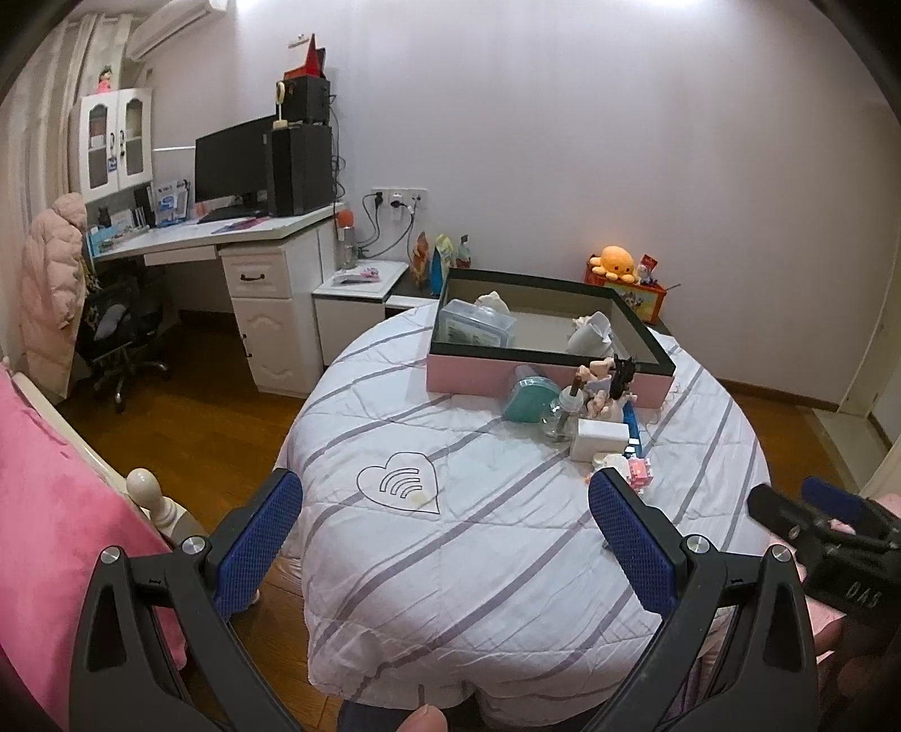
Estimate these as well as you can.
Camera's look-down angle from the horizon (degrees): 35 degrees
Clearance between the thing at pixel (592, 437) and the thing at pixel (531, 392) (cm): 3.7 cm
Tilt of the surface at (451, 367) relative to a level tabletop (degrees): 86 degrees
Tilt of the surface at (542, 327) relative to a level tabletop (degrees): 3 degrees
